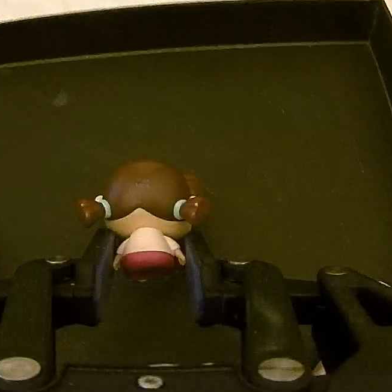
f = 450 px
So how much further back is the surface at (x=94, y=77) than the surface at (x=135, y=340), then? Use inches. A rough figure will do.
approximately 3 in
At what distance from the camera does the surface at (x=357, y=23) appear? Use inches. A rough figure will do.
approximately 10 in
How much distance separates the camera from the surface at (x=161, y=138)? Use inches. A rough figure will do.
approximately 9 in
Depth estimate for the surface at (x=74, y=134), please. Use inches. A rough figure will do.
approximately 9 in
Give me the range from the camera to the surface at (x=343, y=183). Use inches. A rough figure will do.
approximately 8 in
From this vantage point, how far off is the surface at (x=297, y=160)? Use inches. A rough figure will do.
approximately 9 in
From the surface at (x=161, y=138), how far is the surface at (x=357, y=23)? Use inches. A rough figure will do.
approximately 5 in
